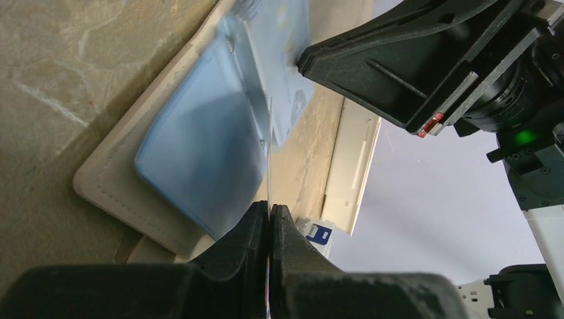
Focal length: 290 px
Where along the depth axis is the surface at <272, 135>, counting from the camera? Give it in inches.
6.8 inches from the camera.
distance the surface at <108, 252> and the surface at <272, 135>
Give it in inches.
Roughly 4.1 inches in a straight line.
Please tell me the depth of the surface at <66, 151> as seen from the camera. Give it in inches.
About 2.8 inches from the camera.
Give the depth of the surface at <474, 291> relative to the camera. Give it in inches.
The surface at <474, 291> sits about 16.3 inches away.
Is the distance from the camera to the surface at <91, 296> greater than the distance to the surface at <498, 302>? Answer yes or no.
no
